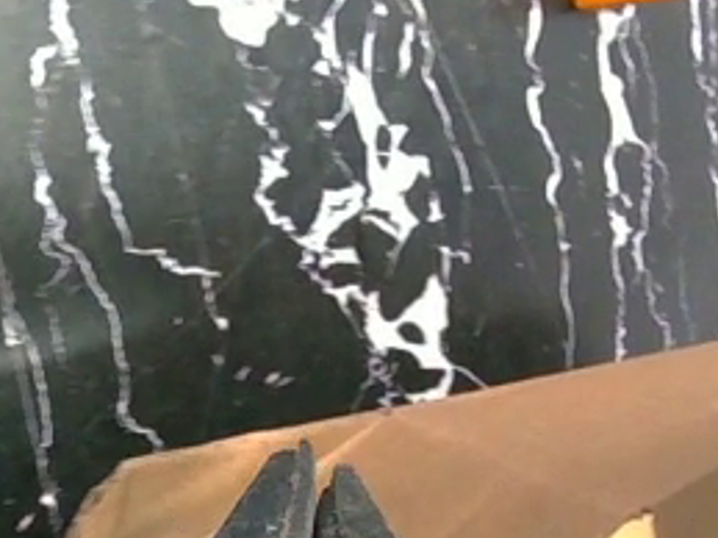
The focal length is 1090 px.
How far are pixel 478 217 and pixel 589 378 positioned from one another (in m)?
0.06

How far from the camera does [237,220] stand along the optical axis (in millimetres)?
211

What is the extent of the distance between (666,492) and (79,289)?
0.333ft

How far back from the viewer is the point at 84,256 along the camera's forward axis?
0.19 m

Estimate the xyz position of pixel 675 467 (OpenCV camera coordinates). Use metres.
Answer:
(0.050, 0.032, 0.173)

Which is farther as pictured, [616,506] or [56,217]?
[56,217]

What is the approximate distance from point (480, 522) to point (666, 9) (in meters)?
0.22

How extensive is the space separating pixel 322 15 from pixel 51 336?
3.50 inches

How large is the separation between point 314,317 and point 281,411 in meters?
0.02

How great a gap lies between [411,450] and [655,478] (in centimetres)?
3.8

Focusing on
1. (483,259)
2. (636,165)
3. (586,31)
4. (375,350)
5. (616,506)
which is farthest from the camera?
(636,165)

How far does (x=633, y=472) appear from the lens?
17.0cm

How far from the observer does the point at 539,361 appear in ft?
0.94

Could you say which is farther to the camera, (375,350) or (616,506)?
(375,350)

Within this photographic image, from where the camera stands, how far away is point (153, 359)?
0.20 metres

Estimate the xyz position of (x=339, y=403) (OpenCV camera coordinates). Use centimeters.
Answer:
(-0.4, 2.9, 23.3)

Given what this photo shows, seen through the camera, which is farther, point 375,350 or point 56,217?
point 375,350

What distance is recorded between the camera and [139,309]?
195mm

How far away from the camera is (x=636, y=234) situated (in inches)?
12.67

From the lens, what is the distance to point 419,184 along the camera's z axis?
0.25 meters

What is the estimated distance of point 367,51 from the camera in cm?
23.6

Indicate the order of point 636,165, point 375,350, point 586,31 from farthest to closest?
point 636,165
point 586,31
point 375,350

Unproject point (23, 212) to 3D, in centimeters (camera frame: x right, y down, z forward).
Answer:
(-5.5, -0.9, 17.8)
